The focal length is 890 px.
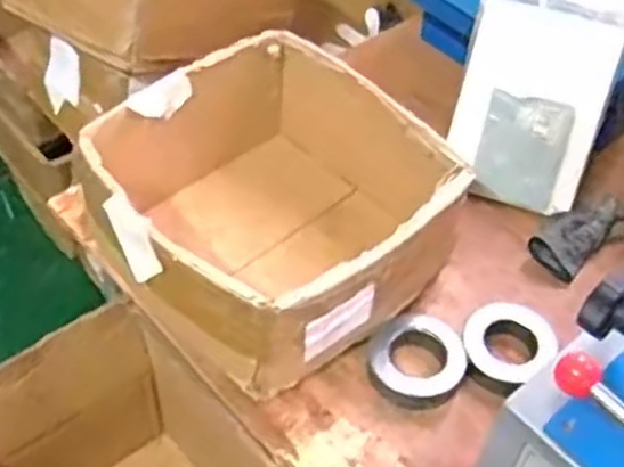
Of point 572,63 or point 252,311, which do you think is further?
point 572,63

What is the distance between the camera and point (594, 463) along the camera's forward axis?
2.390ft

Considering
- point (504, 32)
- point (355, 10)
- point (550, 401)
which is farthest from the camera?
point (355, 10)

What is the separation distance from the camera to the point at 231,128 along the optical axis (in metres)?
1.128

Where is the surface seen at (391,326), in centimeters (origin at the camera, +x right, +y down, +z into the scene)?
(9.0, 10.5, 100.2)

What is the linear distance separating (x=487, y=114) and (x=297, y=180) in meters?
0.258

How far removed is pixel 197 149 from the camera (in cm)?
110.7

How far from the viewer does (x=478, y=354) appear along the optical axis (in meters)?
0.978

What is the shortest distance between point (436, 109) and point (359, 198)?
0.901ft

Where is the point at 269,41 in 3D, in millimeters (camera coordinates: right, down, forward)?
(-51, -231, 1067)

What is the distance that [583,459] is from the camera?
0.733 meters

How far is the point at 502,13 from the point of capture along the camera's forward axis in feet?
3.626

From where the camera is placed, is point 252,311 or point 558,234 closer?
point 252,311

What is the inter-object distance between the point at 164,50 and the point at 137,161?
24.7cm

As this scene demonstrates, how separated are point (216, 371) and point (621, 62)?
0.601 m

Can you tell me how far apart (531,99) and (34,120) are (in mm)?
911

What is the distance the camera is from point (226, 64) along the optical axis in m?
1.048

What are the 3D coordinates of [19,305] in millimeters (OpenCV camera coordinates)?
(-590, 146, 1795)

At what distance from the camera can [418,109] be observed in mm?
1347

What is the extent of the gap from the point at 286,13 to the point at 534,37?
40.5 cm

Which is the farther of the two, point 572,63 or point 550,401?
point 572,63

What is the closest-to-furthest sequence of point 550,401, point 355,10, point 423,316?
point 550,401
point 423,316
point 355,10

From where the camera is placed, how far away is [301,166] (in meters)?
1.174
